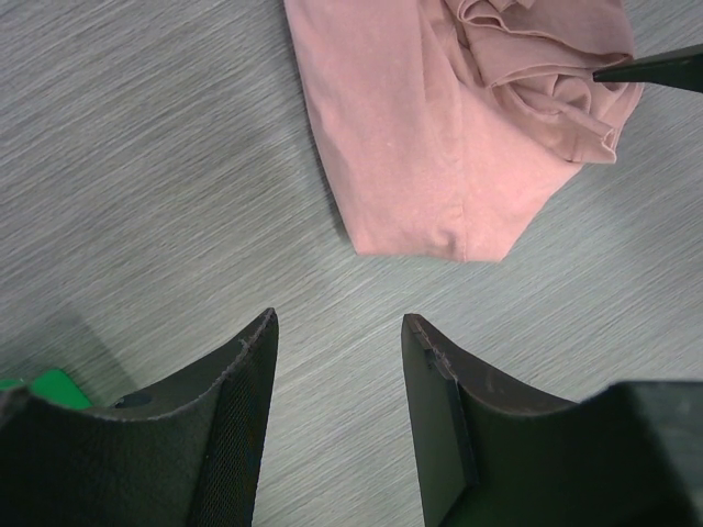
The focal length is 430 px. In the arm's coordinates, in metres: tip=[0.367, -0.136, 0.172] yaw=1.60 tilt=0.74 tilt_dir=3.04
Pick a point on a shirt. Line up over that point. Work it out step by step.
Shirt: at (423, 198)
Where the gripper would land: (318, 259)
Error right in the picture ~ 0.059 m
Error up in the picture ~ 0.042 m
Picture right, in the arm's axes = (cos(yaw), sin(yaw)) = (cos(1.60), sin(1.60)) = (-0.029, 1.000)
Picture up, in the arm's axes = (-sin(yaw), cos(yaw)) = (-1.000, -0.029)
Move = error right * picture right + error up * picture up = 0.059 * (-0.029, 1.000) + 0.042 * (-1.000, -0.029) = (-0.044, 0.058) m
Target = tip + move = (0.367, -0.136) + (-0.044, 0.058) = (0.323, -0.078) m
Distance to move = sqrt((-0.044)**2 + 0.058**2) = 0.073 m
Lined up before moving (within 0.02 m)? 0.073 >= 0.02, so no
